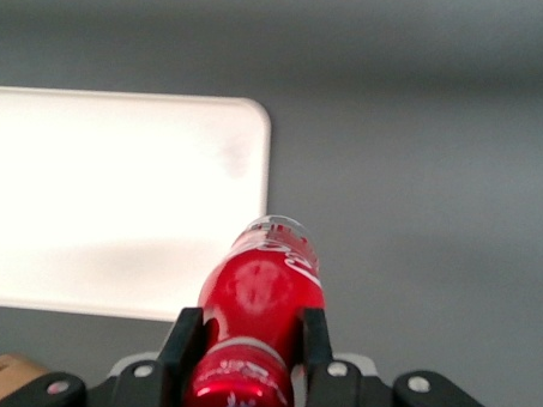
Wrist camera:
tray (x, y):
(67, 200)
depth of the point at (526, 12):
50.7cm.
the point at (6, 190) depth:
56.5cm.
